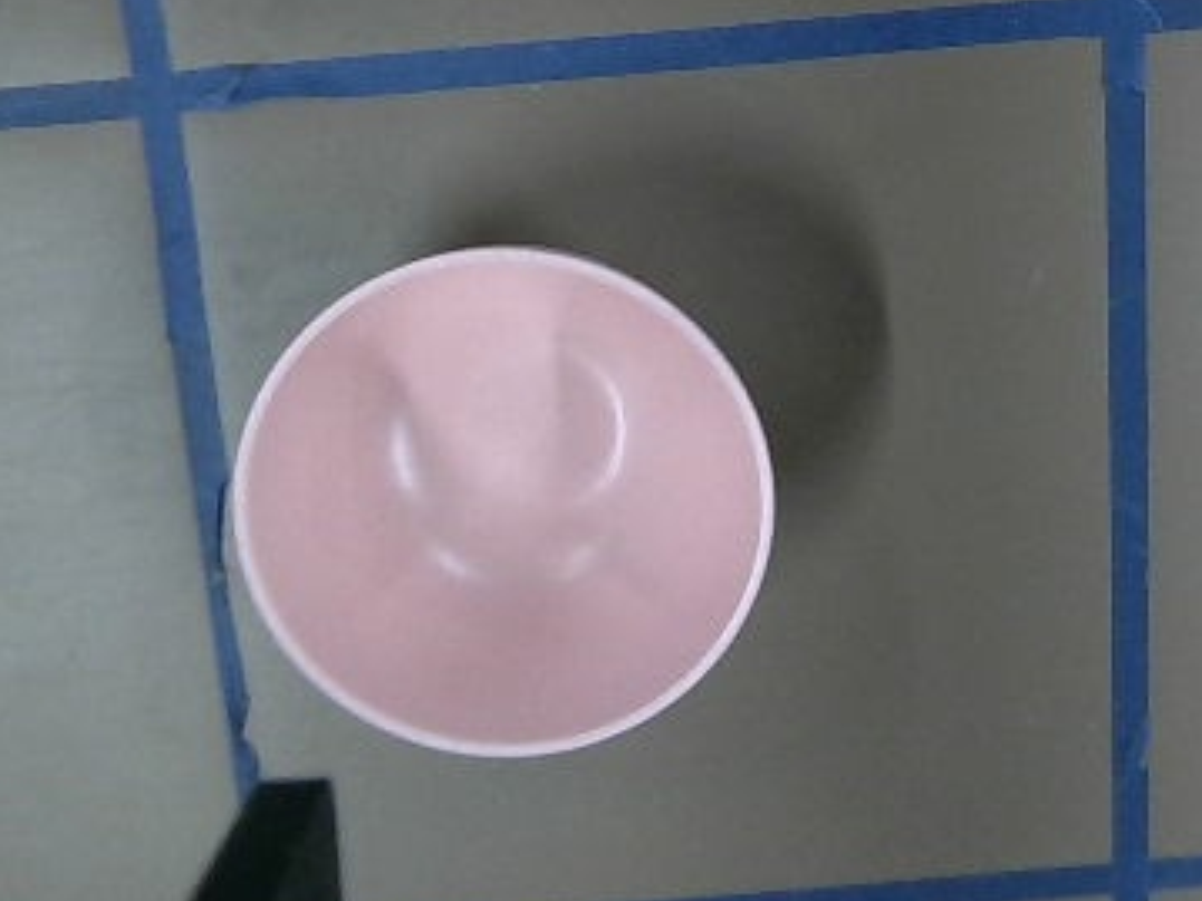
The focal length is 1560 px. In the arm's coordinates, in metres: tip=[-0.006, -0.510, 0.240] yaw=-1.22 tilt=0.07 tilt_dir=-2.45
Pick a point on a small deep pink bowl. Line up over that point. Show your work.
Small deep pink bowl: pixel (503, 494)
Spot straight below the gripper: (729, 373)
Gap right in the picture ≈ -0.056 m
Gap up in the picture ≈ -0.043 m
Picture right, in the arm's axes = (cos(yaw), sin(yaw)) = (cos(-1.22), sin(-1.22)) = (0.344, -0.939)
Picture up, in the arm's axes = (-sin(yaw), cos(yaw)) = (0.939, 0.344)
Move = gap right · picture right + gap up · picture up = -0.056 · (0.344, -0.939) + (-0.043) · (0.939, 0.344) = (-0.060, 0.038) m
Goal = tip + move = (-0.006, -0.510) + (-0.060, 0.038) = (-0.066, -0.472) m
Distance to move = √((-0.060)² + 0.038²) = 0.071 m
Lined up before moving (within 0.02 m)? 0.071 ≥ 0.02, so no
